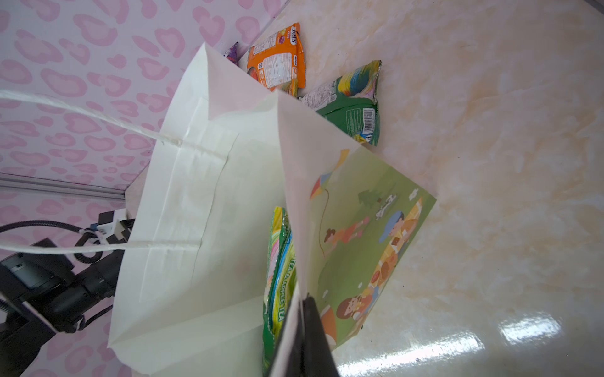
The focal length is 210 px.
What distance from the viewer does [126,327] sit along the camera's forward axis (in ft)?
0.541

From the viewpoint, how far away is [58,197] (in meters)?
0.715

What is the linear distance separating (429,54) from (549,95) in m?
0.142

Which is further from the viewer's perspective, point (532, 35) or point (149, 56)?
point (149, 56)

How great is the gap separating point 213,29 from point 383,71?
42.0cm

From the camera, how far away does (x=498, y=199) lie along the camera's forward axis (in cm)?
24.5

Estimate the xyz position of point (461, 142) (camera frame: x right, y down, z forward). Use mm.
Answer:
(209, -57, 272)

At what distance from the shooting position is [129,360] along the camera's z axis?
0.149m

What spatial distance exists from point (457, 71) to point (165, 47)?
0.599 metres

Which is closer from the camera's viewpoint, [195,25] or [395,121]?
[395,121]

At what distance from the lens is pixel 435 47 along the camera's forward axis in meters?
0.304

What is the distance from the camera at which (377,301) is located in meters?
0.296

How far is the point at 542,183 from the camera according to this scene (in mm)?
229

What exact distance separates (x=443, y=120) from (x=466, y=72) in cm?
6.4

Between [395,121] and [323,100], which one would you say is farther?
[323,100]

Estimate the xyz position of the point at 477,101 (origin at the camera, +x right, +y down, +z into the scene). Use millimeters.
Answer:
(227, -105, 269)

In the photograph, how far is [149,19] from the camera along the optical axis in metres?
0.450

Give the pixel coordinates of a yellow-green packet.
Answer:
(280, 277)
